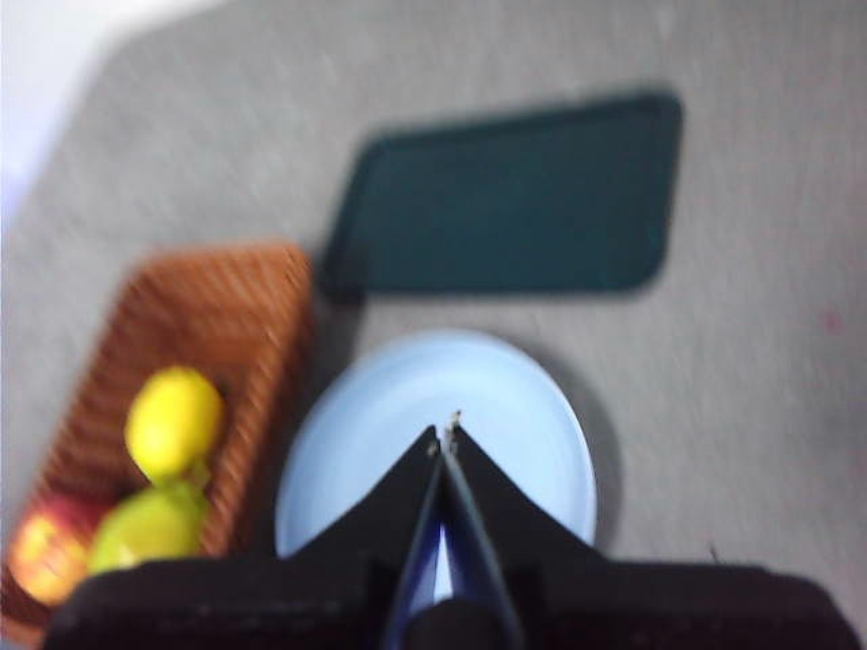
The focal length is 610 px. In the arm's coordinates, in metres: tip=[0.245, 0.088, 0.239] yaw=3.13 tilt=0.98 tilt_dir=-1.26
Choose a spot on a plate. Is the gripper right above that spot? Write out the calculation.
Plate: pixel (408, 421)
Spot straight below the gripper: (640, 602)
Gap right in the image ~ -0.130 m
Gap up in the image ~ 0.112 m
Image right, in the arm's axes = (cos(yaw), sin(yaw)) = (cos(3.13), sin(3.13)) = (-1.000, 0.012)
Image up, in the arm's axes = (-sin(yaw), cos(yaw)) = (-0.012, -1.000)
Move = gap right * image right + gap up * image up = -0.130 * (-1.000, 0.012) + 0.112 * (-0.012, -1.000) = (0.129, -0.114) m
Goal = tip + move = (0.245, 0.088) + (0.129, -0.114) = (0.374, -0.026) m
Distance to move = sqrt(0.129**2 + (-0.114)**2) = 0.172 m
Lined up (within 0.02 m)? 0.172 >= 0.02, so no
